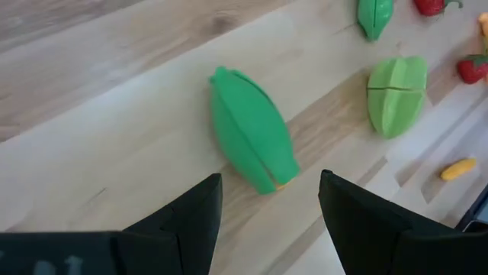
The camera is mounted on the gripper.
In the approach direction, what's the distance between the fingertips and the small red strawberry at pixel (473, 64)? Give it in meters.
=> 0.213
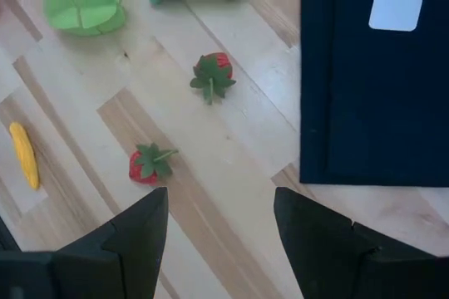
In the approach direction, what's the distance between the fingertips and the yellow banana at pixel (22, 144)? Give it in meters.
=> 0.150
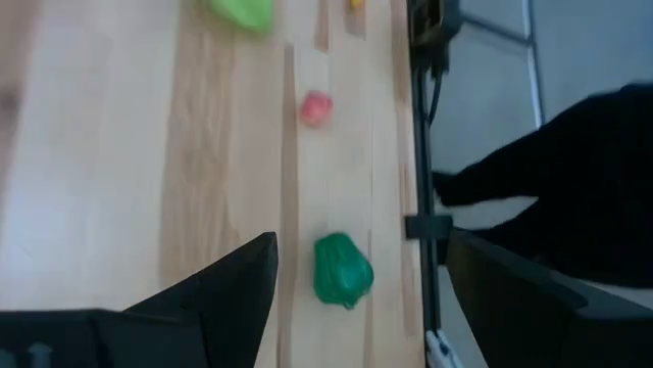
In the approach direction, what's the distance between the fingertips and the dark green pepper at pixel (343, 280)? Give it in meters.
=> 0.111
